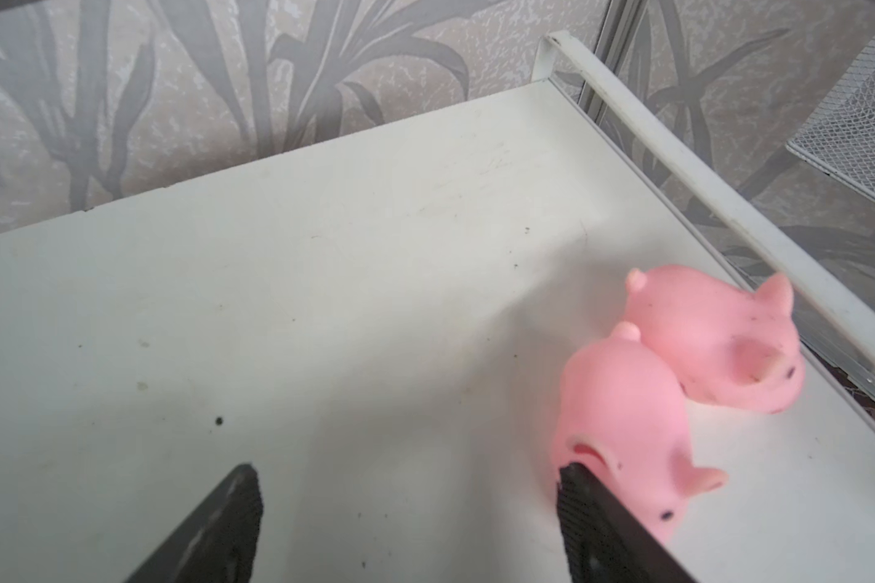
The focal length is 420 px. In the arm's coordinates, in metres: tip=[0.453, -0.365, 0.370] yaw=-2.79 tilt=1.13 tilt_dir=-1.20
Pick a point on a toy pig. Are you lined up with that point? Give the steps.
Toy pig: pixel (721, 333)
Going straight down, the gripper lands at: (409, 506)
Offset right in the picture ≈ 0.083 m
Offset up in the picture ≈ 0.031 m
Picture right, in the arm's axes = (cos(yaw), sin(yaw)) = (cos(-2.79), sin(-2.79)) = (-0.939, -0.344)
Picture up, in the arm's axes = (-sin(yaw), cos(yaw)) = (0.344, -0.939)
Move = offset right × picture right + offset up × picture up = 0.083 × (-0.939, -0.344) + 0.031 × (0.344, -0.939) = (-0.067, -0.058) m
Target = tip + move = (0.453, -0.365) + (-0.067, -0.058) = (0.386, -0.423) m
Distance to move = √((-0.067)² + (-0.058)²) = 0.089 m
Lined up (within 0.02 m)? 0.089 ≥ 0.02, so no
